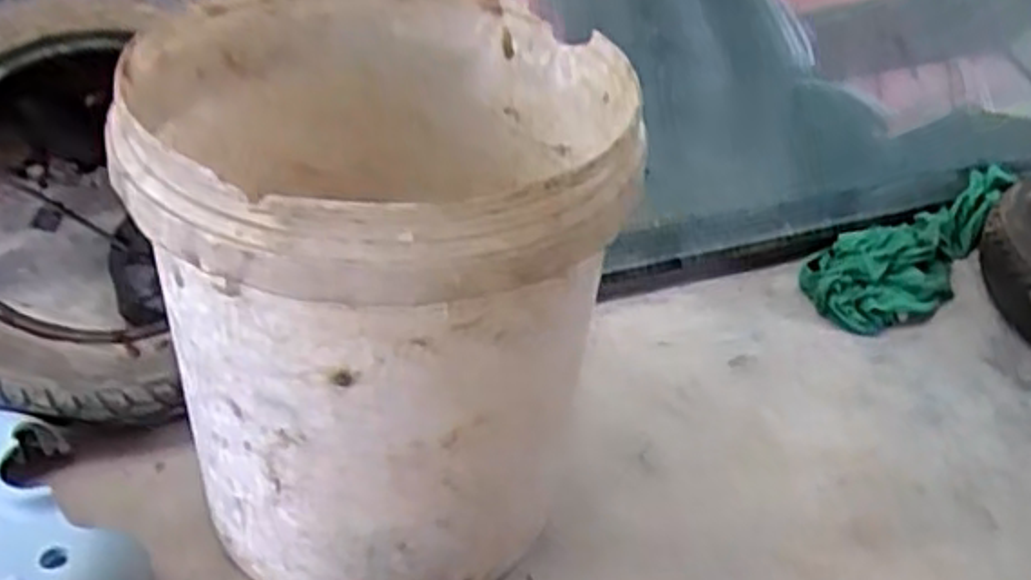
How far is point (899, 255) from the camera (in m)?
1.11
